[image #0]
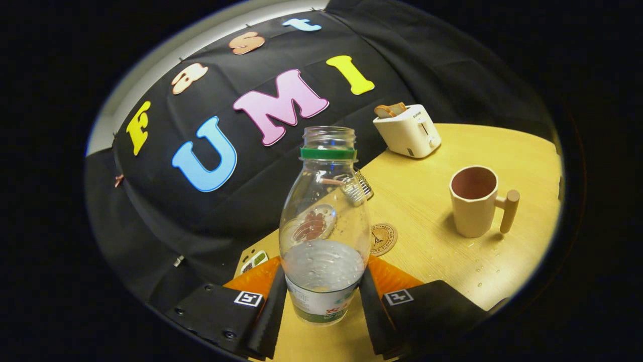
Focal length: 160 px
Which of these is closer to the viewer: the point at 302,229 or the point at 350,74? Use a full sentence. Weighing the point at 302,229 against the point at 350,74 for camera distance, the nearer is the point at 302,229.
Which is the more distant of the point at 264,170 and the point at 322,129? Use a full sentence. When the point at 264,170 and the point at 322,129 are compared by camera distance, the farther is the point at 264,170.
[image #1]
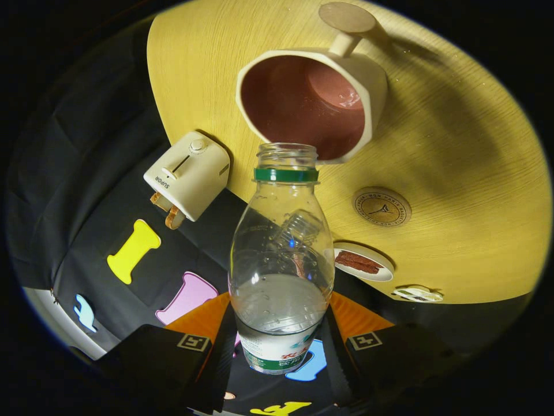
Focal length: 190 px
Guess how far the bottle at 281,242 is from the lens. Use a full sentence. Along the camera's viewing axis, the bottle at 281,242 is 0.086 m out.
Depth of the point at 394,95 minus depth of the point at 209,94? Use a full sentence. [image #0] The front-to-back separation from the point at 209,94 back to the point at 394,95 is 0.238 m.
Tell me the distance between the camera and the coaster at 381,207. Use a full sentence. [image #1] The photo places the coaster at 381,207 at a depth of 0.263 m.
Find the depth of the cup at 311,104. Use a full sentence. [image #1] The depth of the cup at 311,104 is 0.150 m.
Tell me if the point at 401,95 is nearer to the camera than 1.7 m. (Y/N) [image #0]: Y.
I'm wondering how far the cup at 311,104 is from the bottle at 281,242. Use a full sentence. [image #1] As the crow flies, the bottle at 281,242 to the cup at 311,104 is 0.148 m.
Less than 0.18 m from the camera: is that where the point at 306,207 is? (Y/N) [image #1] Y.
